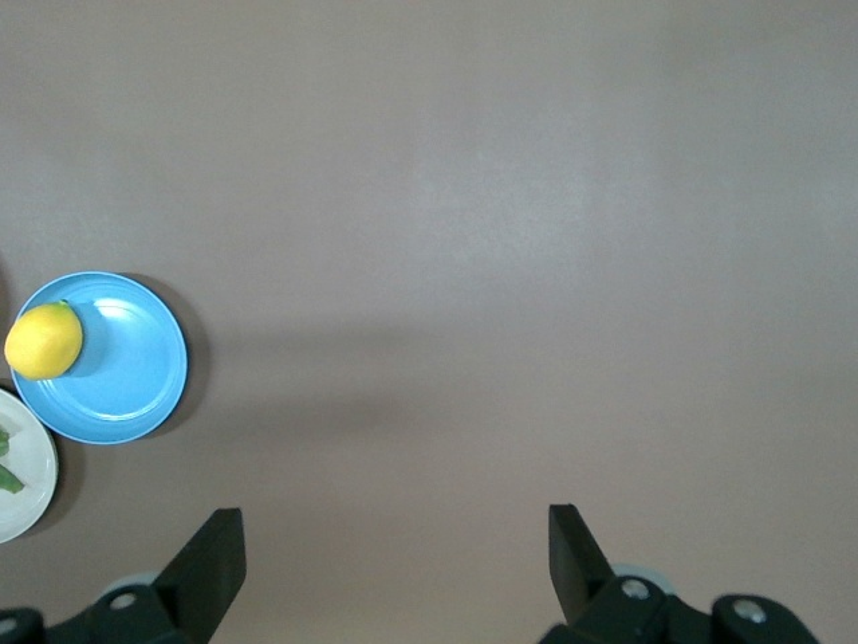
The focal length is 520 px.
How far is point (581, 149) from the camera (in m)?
0.583
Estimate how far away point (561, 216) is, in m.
0.591
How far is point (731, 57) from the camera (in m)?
0.574
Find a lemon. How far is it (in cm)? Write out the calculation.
Position in the image: (46, 338)
Opposite edges: (28, 310), (59, 373)
Size in the image = sqrt((59 - 28)**2 + (373 - 310)**2) = 70 px
Actual size ~ 7.3 cm
Distance from the camera = focal length * actual size / size in the image = 520 * 7.3 / 70 = 54.2 cm
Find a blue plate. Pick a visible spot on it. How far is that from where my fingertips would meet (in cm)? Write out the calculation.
Where the fingertips would meet: pixel (398, 513), depth ~ 16.4 cm
Blue plate: pixel (121, 389), depth ~ 59.6 cm
Ahead = object depth - fingertip depth = 59.6 - 16.4 = 43.2 cm
Right of the fingertips ~ -34.9 cm
Down from the fingertips ~ 1.6 cm
Distance = sqrt(ahead**2 + right**2 + down**2) = sqrt(43.2**2 + (-34.9)**2 + 1.6**2) = 55.6 cm
